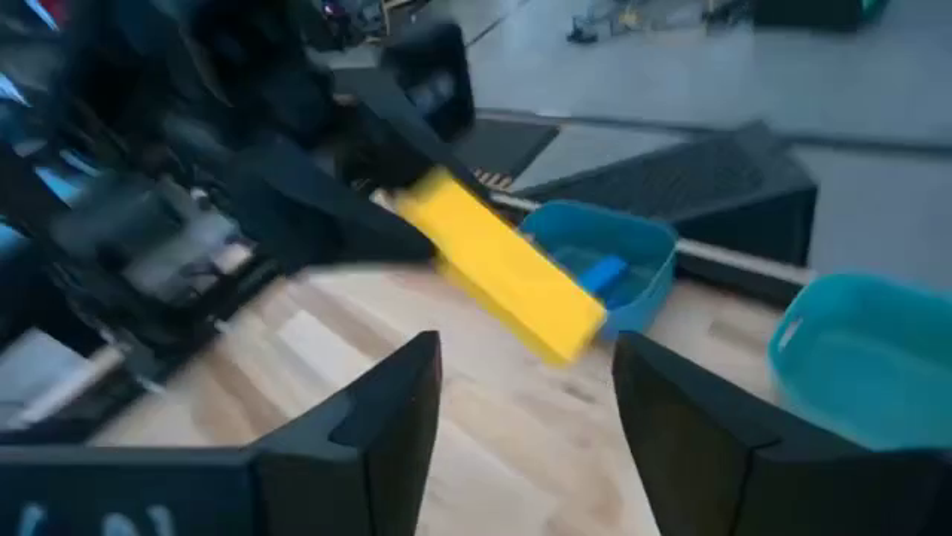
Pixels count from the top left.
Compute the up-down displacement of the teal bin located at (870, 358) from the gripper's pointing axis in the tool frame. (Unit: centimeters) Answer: 12.3 centimeters down
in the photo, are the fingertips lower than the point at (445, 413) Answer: no
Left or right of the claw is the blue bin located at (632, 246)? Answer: right
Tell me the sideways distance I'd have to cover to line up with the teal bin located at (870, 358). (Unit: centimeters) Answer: 26.7 centimeters to the right
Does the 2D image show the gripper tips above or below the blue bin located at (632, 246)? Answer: below
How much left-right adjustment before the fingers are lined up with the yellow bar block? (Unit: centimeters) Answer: 0.4 centimeters to the left
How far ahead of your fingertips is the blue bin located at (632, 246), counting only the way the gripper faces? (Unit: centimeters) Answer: 34.7 centimeters
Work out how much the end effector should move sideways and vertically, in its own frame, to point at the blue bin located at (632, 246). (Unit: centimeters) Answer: 13.1 centimeters to the right, then 8.4 centimeters down
